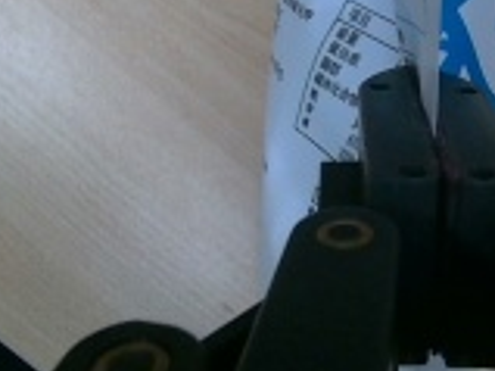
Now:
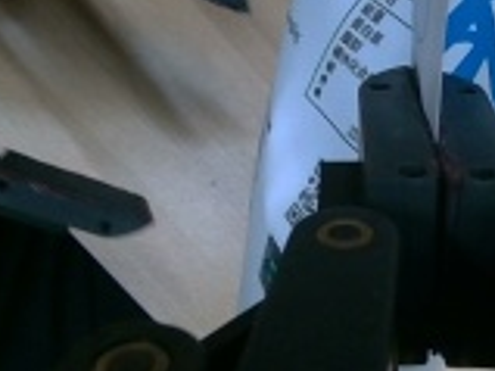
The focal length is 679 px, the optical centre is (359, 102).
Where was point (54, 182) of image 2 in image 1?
moved
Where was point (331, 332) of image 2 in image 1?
on the gripper
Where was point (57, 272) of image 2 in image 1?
out of view
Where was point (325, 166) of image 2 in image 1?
on the gripper
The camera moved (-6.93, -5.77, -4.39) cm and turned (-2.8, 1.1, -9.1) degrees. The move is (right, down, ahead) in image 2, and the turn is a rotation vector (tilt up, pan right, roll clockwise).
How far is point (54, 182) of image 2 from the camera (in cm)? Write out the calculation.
Same point in image 1: it moved, so can't triangulate
Estimated depth ≈ 17.7 cm
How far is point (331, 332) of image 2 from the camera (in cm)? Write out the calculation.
Same point in image 1: it moves with the camera, so can't triangulate
Estimated depth ≈ 5.8 cm
